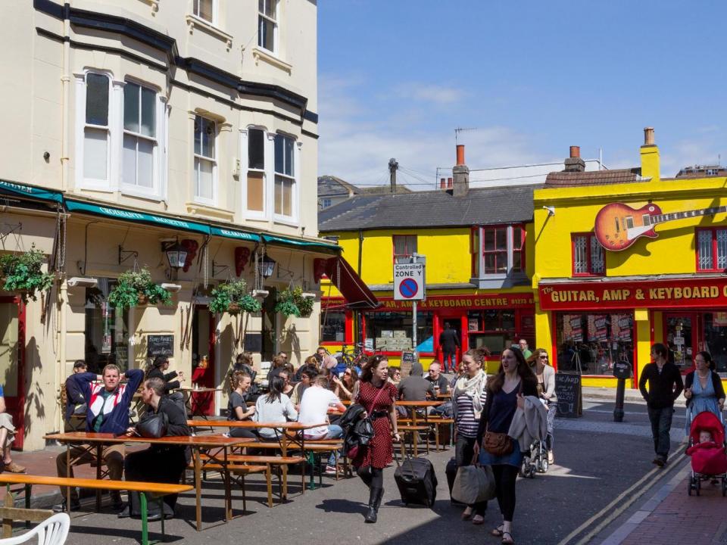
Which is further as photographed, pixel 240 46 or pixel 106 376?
pixel 240 46

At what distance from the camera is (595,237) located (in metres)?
29.5

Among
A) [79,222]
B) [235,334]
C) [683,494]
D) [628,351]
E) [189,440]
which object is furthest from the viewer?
[628,351]

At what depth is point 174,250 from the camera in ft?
53.4

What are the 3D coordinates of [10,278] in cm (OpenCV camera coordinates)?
(-503, 9, 1245)

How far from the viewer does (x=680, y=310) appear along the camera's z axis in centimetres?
2886

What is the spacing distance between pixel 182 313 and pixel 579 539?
34.0 feet

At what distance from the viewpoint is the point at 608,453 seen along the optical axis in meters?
14.3

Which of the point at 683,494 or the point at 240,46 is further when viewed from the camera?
the point at 240,46

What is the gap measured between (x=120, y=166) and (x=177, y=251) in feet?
6.41

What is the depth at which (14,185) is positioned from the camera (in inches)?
510

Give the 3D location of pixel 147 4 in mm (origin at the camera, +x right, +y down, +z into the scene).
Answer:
(-3991, -4941, 16125)

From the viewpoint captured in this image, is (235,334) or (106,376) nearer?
(106,376)

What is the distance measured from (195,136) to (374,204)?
2154 centimetres

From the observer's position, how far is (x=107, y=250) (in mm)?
15164

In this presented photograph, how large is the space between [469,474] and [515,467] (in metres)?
0.64

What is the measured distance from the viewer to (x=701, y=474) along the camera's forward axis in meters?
10.5

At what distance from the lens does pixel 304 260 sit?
21.3 metres

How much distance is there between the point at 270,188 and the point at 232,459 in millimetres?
10421

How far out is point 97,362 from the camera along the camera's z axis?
15.5 meters

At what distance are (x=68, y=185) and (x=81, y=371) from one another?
10.6 ft

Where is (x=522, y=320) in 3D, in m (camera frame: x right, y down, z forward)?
(6.11, 1.85, 33.62)

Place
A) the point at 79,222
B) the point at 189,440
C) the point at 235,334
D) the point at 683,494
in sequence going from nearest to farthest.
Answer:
1. the point at 189,440
2. the point at 683,494
3. the point at 79,222
4. the point at 235,334
